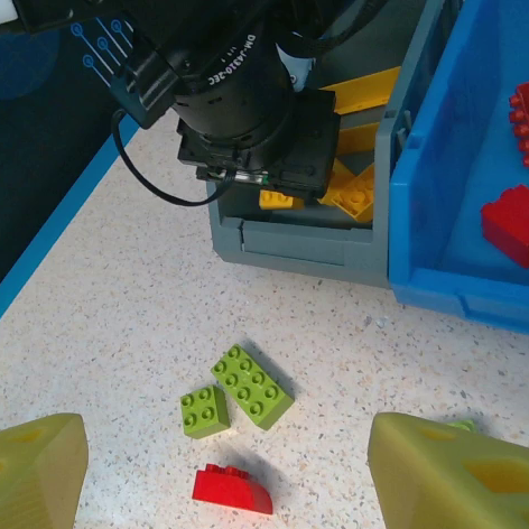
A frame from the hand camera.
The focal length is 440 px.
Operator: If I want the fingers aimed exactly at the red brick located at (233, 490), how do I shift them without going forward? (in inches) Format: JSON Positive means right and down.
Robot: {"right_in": 0.3, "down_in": 7.2}
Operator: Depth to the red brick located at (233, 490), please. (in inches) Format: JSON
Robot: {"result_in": 11.3}
